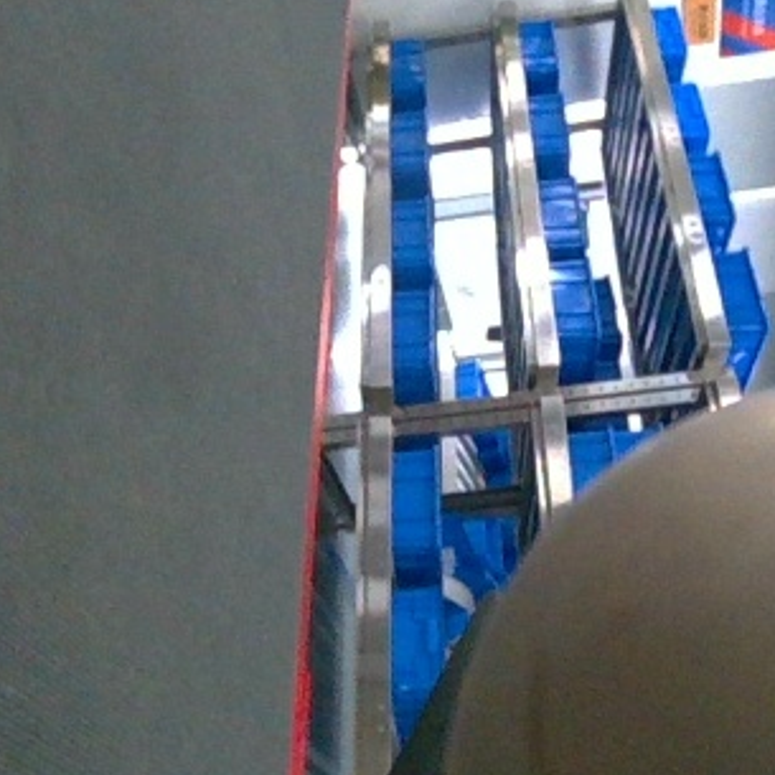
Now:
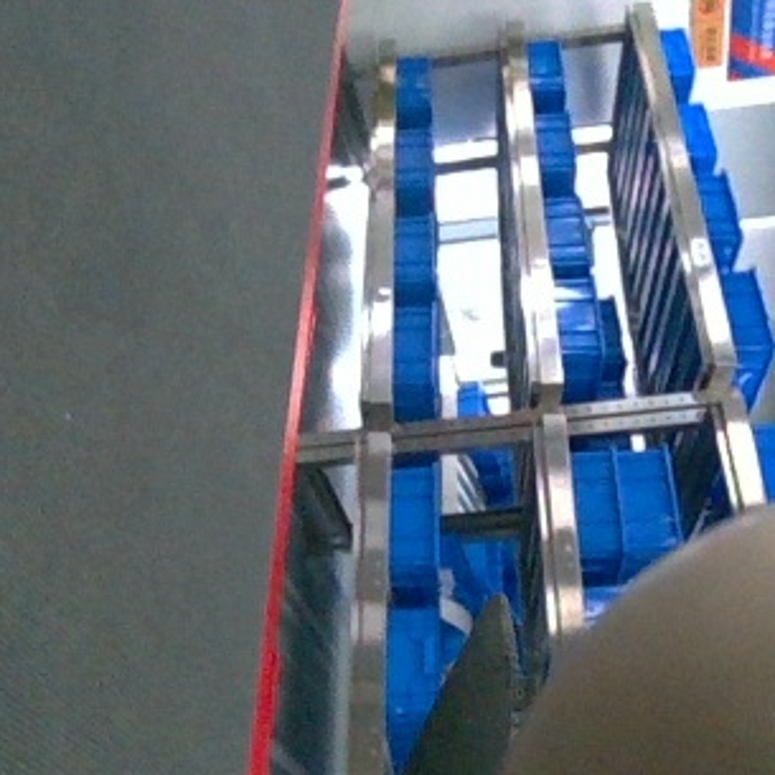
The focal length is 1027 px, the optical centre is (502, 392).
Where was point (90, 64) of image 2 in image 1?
[142, 154]
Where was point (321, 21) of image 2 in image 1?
[329, 54]
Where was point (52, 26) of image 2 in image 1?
[112, 129]
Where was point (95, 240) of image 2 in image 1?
[153, 314]
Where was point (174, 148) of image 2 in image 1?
[210, 213]
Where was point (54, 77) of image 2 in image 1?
[116, 175]
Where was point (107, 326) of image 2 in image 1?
[166, 390]
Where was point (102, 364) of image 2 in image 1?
[164, 425]
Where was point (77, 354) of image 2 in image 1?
[144, 420]
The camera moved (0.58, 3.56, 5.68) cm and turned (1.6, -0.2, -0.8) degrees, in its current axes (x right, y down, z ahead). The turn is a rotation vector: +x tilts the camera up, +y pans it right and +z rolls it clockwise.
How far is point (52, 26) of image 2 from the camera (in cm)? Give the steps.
In image 1: (112, 129)
Lens distortion: small
With the camera's turn undone = (112, 129) rotated by (-1.6, 0.2, 0.8) degrees = (122, 154)
Disparity in y = 154 - 26 = 128 px
Pixels from centre = 154 - 392 = -238 px
Depth = (focal length · move down - pixels from centre · move ahead) / disparity = (1027 · 3.56 - (-238) · 5.68) / 128 = (3656.12 - (-1351.84)) / 128 = 5007.96 / 128 = 39.1 cm
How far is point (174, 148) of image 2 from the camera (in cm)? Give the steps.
In image 1: (210, 213)
Lens distortion: small
With the camera's turn undone = (210, 213) rotated by (-1.6, 0.2, 0.8) degrees = (217, 239)
Disparity in y = 239 - 148 = 91 px
Pixels from centre = 239 - 392 = -153 px
Depth = (focal length · move down - pixels from centre · move ahead) / disparity = (1027 · 3.56 - (-153) · 5.68) / 91 = (3656.12 - (-869.04)) / 91 = 4525.16 / 91 = 49.7 cm
